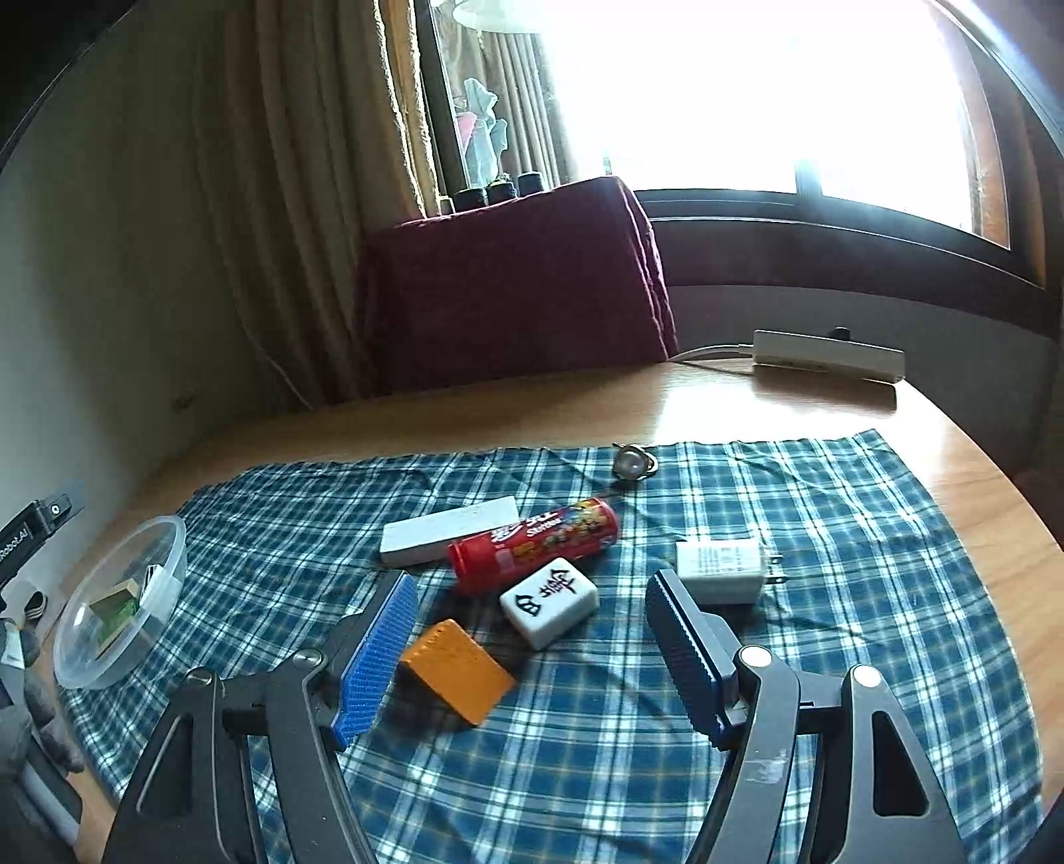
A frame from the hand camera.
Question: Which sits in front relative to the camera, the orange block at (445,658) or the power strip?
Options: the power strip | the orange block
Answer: the orange block

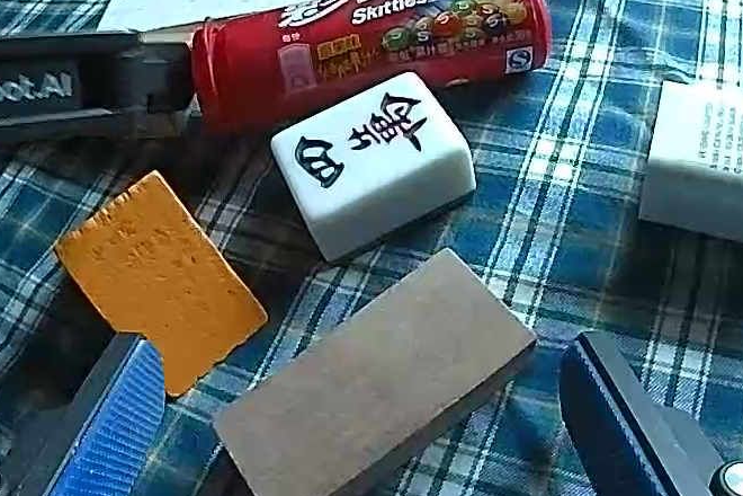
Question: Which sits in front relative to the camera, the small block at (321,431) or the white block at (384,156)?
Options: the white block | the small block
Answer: the small block

